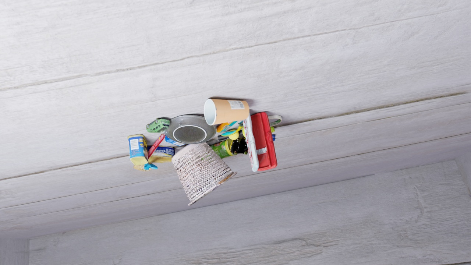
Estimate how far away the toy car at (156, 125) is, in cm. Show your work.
Endpoints: (146, 125), (169, 124)
True span ≈ 7.6 cm
Span in pixels = √((169 - 146)² + (125 - 124)²) = 23 px
Focal length ≈ 340 px
Depth = focal length · true span / span in pixels = 340 · 7.6 / 23 = 112.3 cm
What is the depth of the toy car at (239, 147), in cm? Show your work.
Endpoints: (229, 149), (247, 149)
True span ≈ 7.2 cm
Span in pixels = 247 - 229 = 18 px
Depth = focal length · true span / span in pixels = 340 · 7.2 / 18 = 136.0 cm
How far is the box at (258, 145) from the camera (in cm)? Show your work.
Endpoints: (254, 114), (265, 170)
True span ≈ 19.0 cm
Span in pixels = √((265 - 254)² + (170 - 114)²) = 57 px
Depth = focal length · true span / span in pixels = 340 · 19.0 / 57 = 113.3 cm
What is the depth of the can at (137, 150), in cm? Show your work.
Endpoints: (136, 134), (139, 165)
True span ≈ 11.1 cm
Span in pixels = √((139 - 136)² + (165 - 134)²) = 31 px
Depth = focal length · true span / span in pixels = 340 · 11.1 / 31 = 121.7 cm
